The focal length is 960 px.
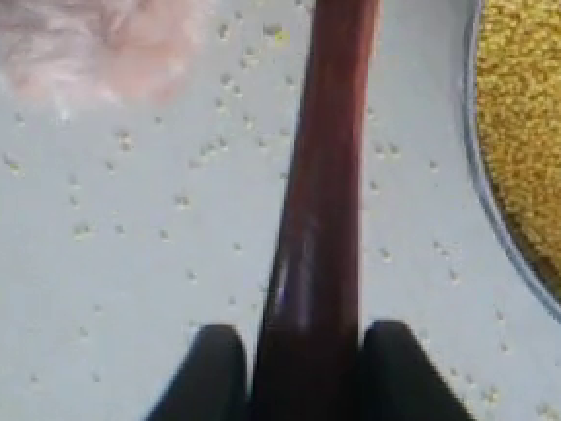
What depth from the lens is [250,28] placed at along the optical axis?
0.246m

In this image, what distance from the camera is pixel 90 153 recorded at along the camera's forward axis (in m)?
0.256

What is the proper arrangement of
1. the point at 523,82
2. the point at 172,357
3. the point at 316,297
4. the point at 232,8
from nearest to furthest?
the point at 316,297, the point at 523,82, the point at 232,8, the point at 172,357

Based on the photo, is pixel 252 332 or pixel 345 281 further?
pixel 252 332

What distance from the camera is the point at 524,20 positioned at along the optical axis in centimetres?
19.6

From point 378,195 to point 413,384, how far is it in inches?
6.12

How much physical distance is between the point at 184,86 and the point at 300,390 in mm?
156

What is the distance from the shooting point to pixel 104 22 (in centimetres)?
15.3

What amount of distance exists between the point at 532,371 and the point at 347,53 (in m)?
0.182

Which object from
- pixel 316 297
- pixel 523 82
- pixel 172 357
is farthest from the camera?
pixel 172 357

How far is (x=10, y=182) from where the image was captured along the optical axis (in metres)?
0.258

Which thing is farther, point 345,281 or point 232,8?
point 232,8

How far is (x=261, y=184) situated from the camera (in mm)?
255

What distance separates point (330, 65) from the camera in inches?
4.05

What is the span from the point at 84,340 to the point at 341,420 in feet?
0.561

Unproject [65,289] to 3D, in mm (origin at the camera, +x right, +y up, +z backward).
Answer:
(-58, -21, -264)

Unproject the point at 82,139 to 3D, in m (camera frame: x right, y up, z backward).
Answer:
(-0.052, 0.019, -0.255)

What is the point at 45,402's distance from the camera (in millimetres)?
272

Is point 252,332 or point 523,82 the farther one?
point 252,332

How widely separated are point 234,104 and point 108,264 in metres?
0.056

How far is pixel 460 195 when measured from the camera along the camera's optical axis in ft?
0.829

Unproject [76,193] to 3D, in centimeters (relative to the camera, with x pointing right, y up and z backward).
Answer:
(-5.4, 0.5, -25.8)

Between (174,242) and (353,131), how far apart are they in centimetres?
16.0
